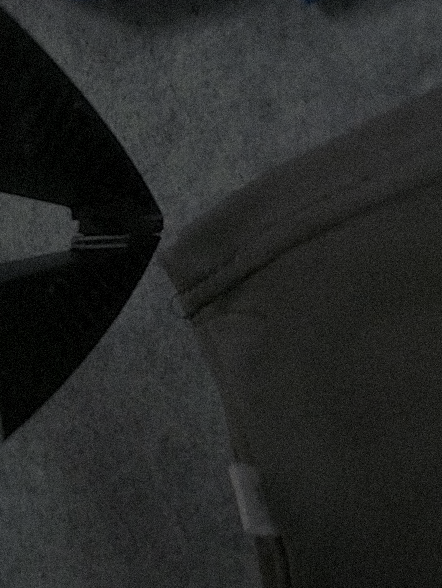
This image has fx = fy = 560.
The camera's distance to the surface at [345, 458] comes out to 0.143 m.
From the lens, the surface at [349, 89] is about 0.138 m away.
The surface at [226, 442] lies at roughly 0.165 m from the camera.
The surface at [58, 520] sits 0.207 m from the camera.
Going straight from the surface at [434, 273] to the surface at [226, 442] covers 0.076 m.
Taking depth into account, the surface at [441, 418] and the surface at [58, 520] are 0.141 m apart.
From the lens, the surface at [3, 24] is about 0.081 m away.
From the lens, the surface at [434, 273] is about 0.128 m away.
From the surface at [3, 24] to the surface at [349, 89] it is 0.086 m.
